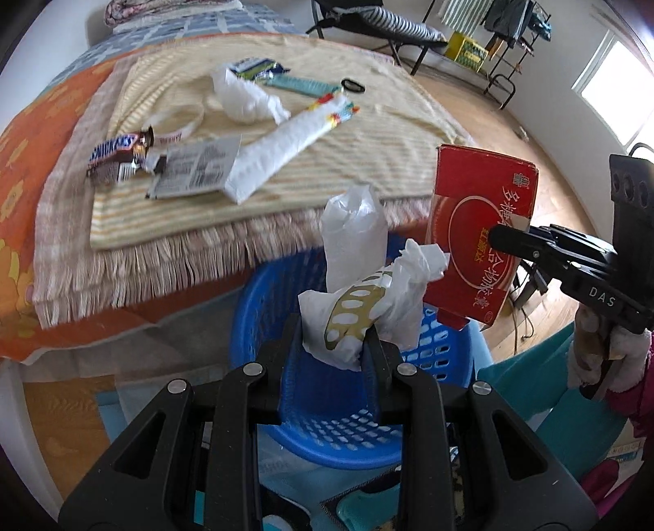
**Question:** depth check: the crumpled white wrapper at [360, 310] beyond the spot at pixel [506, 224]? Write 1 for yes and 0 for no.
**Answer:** 0

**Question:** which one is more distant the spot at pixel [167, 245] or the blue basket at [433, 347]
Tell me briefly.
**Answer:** The blue basket at [433, 347], I'd say.

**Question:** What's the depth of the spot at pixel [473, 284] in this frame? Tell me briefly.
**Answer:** About 175 millimetres.

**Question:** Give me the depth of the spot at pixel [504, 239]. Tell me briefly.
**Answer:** Approximately 145 millimetres.

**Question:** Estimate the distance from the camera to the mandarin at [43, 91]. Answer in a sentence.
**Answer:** There isn't a mandarin in this view.

